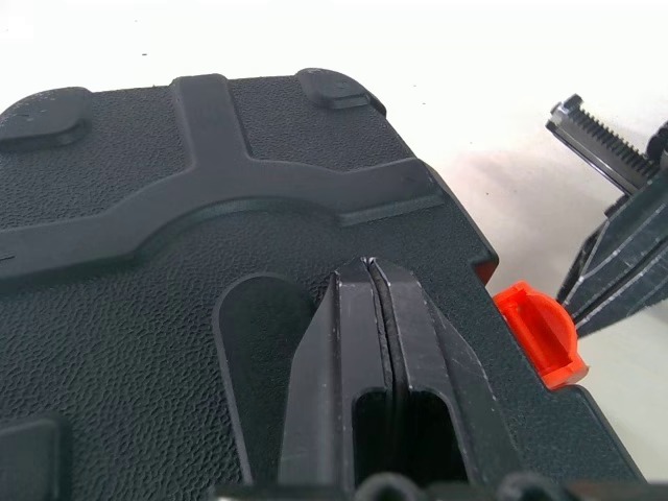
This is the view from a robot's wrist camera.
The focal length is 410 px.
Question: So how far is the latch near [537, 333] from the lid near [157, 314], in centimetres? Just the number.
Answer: 10.1

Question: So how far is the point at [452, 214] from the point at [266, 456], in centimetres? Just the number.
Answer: 8.0

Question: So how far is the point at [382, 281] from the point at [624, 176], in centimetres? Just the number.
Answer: 14.6

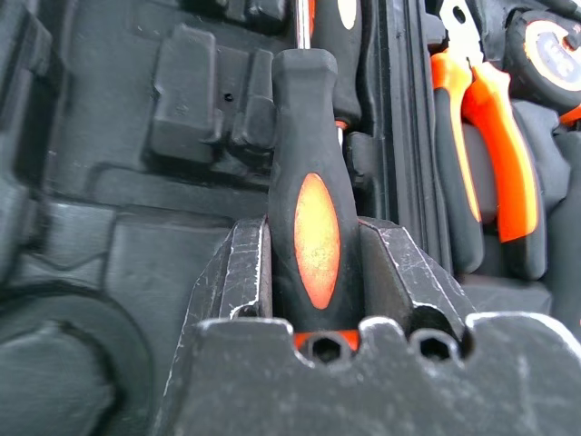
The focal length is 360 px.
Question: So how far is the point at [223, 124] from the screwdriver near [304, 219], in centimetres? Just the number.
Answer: 5.4

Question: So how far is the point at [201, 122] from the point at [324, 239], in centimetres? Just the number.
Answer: 6.1

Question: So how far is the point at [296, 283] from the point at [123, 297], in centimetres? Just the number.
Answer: 4.9

